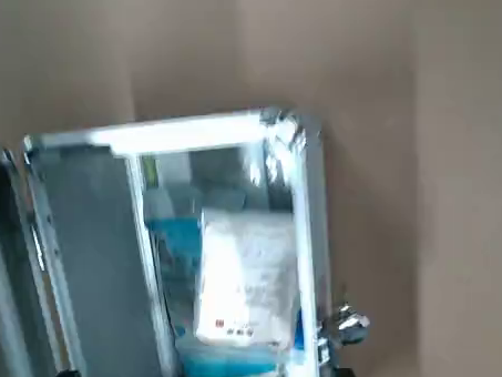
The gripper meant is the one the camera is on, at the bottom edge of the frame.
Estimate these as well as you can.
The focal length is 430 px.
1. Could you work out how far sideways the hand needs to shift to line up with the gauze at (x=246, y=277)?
Right: 0.016 m.
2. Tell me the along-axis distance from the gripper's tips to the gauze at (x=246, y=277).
0.137 m.
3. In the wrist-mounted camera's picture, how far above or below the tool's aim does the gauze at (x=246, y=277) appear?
Up: 0.002 m.
